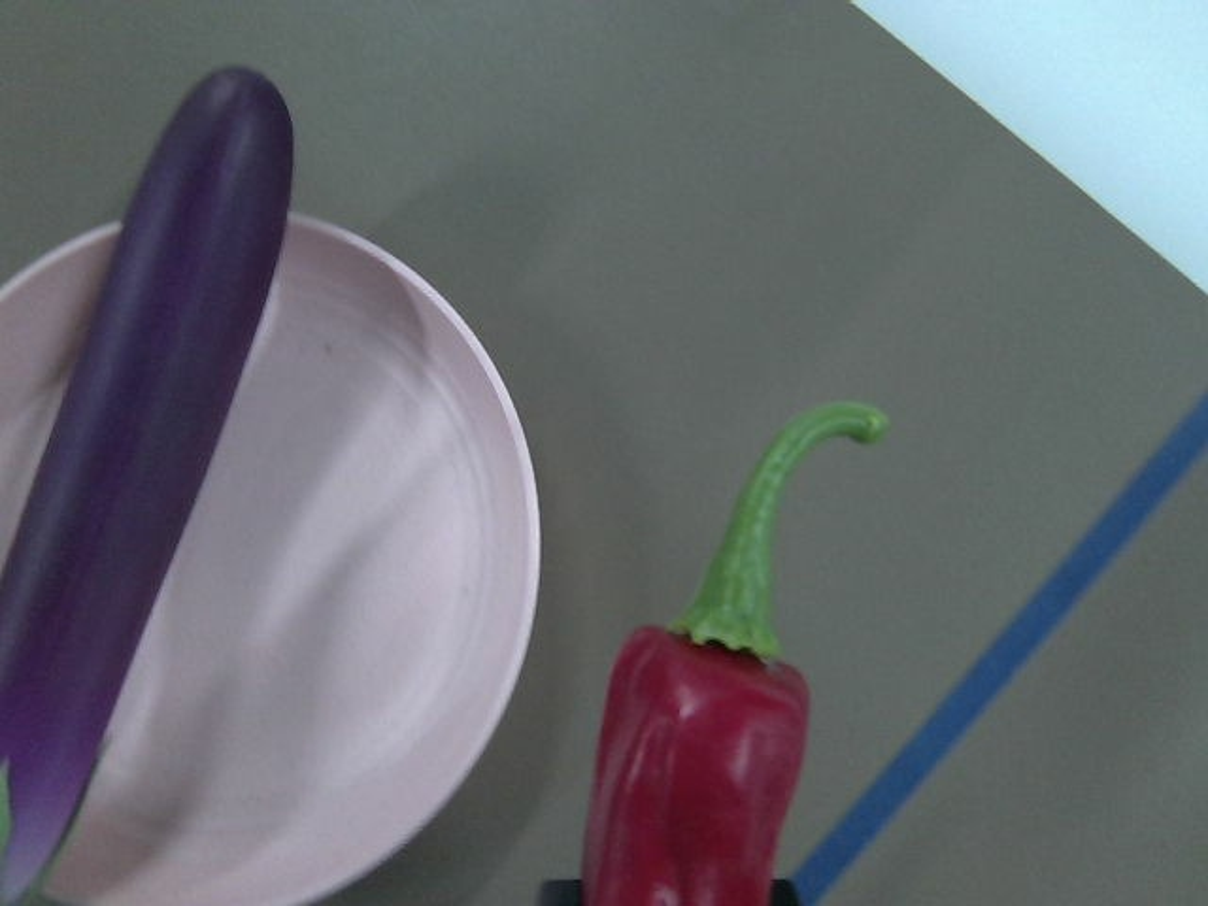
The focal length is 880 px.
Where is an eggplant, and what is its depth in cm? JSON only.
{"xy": [161, 416], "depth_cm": 22.6}
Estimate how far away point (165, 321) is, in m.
0.223
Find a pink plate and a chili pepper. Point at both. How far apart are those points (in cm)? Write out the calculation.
Pink plate: at (378, 621), depth ≈ 26.4 cm
Chili pepper: at (695, 755), depth ≈ 11.5 cm
Offset in the image plane ≈ 8.1 cm
Depth offset = 26.4 − 11.5 = 14.9 cm
Straight-line distance = √(offset in the image plane² + depth offset²) = √(8.1² + 14.9²) = 17.0 cm
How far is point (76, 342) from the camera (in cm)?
27.8
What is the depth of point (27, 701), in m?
0.216
